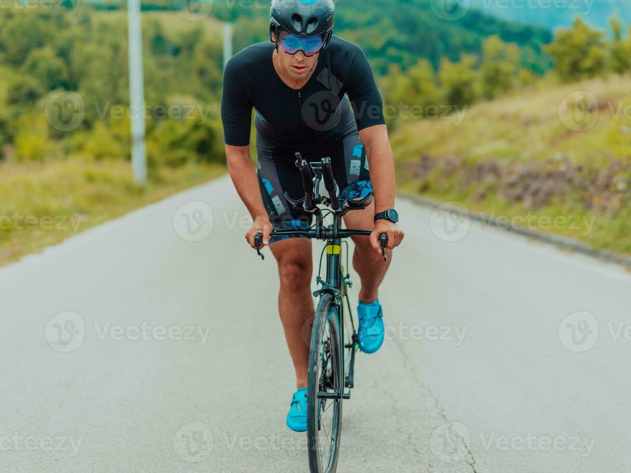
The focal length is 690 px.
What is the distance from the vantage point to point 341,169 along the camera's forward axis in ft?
11.8

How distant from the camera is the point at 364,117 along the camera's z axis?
3.22 meters

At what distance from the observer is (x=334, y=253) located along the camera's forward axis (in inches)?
123

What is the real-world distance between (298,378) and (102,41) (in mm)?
81243

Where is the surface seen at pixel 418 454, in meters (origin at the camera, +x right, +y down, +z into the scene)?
(0.50, 1.05, 3.33)

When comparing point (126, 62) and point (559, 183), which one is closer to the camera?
point (559, 183)

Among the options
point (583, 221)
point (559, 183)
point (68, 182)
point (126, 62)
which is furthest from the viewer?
point (126, 62)

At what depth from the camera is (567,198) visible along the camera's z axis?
45.1ft

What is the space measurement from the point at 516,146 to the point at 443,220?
23.0 ft

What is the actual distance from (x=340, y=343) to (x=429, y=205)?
1744cm

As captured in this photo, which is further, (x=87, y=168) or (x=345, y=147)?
(x=87, y=168)

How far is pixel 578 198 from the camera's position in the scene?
13.4 m

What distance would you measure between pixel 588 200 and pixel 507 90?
90.4ft

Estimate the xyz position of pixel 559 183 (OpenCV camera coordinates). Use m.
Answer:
(5.09, -1.10, 14.42)

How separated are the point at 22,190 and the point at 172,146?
25.1 metres

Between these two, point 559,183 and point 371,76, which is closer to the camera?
point 371,76

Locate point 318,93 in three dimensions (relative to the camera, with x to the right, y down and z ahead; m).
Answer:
(0.01, -0.67, 3.25)

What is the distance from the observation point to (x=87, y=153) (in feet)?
96.5

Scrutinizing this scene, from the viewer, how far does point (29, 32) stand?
6675cm

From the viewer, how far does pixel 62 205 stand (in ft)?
49.8

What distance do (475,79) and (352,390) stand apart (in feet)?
130

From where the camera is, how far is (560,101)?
80.0ft

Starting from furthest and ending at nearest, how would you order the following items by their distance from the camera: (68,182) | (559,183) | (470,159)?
(470,159)
(68,182)
(559,183)
